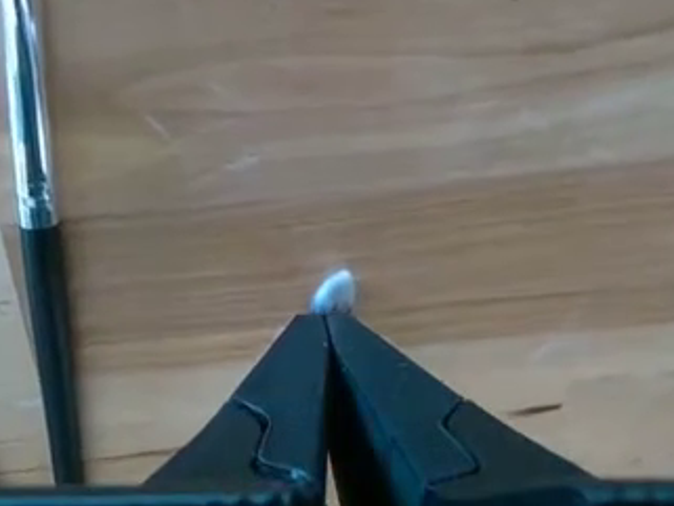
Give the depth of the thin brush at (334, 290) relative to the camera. 12.5 cm
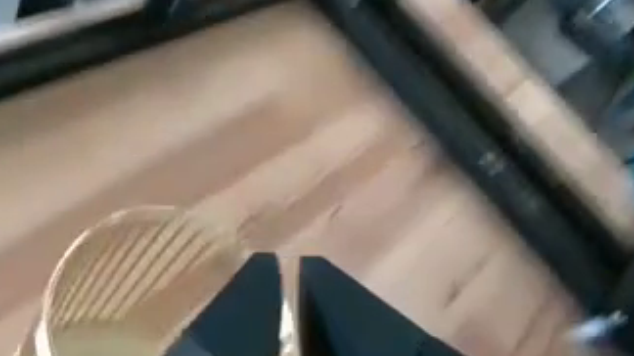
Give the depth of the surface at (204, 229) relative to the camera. 32.9 cm
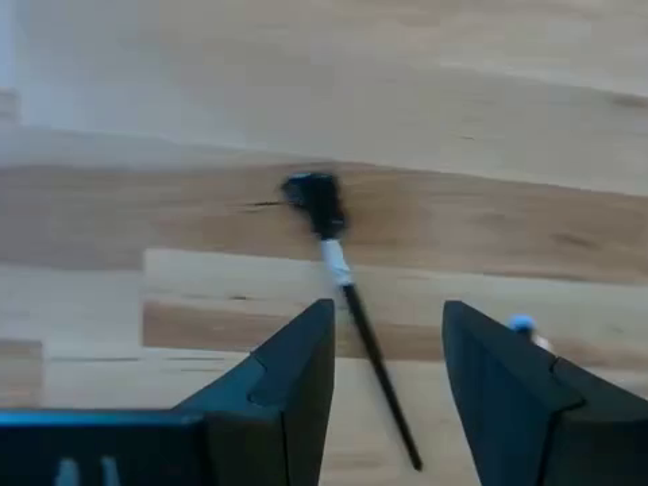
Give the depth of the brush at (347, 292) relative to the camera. 19.4 cm
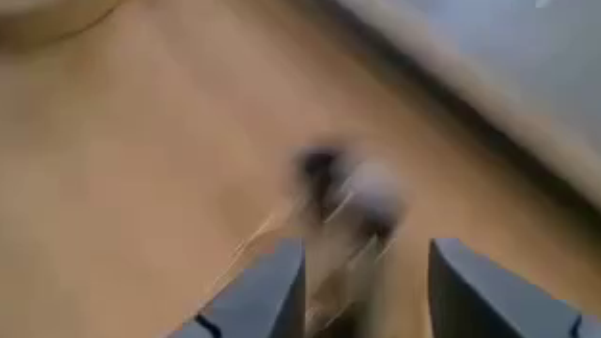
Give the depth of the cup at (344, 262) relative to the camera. 21.1 cm
